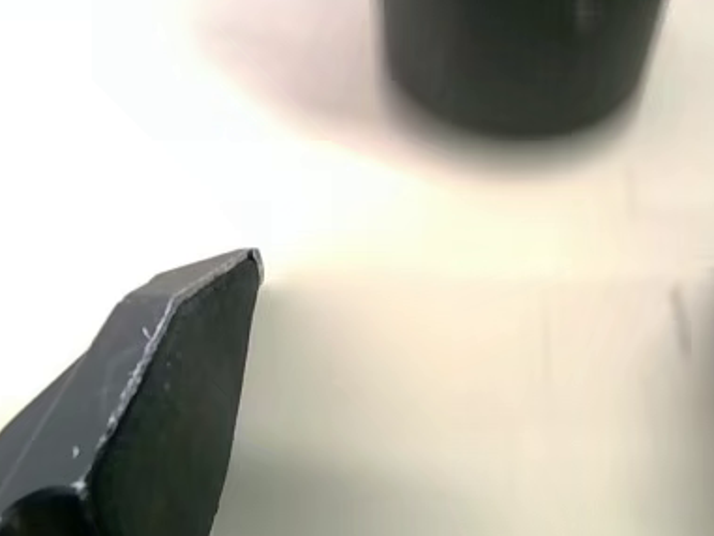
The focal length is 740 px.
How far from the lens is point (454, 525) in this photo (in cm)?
8.9

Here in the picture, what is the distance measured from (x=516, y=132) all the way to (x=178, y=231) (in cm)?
5.7

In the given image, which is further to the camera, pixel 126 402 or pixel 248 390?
pixel 248 390

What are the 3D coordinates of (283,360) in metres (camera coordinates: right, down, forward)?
(-0.010, 0.012, 0.103)

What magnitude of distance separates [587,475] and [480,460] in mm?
13

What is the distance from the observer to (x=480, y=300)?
0.349 feet

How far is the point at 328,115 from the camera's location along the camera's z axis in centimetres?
13.0

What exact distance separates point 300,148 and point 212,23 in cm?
3.9

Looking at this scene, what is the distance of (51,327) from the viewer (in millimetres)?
109

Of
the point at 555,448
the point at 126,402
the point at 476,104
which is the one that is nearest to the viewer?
the point at 126,402

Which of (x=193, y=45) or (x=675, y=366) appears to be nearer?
(x=675, y=366)

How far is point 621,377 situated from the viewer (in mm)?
98

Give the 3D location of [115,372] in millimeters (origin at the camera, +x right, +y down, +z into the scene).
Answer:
(-21, 9, 69)

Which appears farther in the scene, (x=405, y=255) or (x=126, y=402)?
(x=405, y=255)

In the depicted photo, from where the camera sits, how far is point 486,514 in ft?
0.29

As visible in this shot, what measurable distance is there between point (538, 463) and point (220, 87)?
8.5 centimetres

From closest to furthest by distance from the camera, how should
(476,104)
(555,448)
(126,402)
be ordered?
(126,402)
(555,448)
(476,104)

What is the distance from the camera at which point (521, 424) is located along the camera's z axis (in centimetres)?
9.6

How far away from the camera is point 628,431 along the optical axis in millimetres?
93

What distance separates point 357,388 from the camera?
3.94 inches

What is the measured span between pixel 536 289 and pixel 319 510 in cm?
4.3

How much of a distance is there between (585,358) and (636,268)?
0.058 ft

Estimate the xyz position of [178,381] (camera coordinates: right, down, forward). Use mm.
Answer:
(-17, 11, 75)
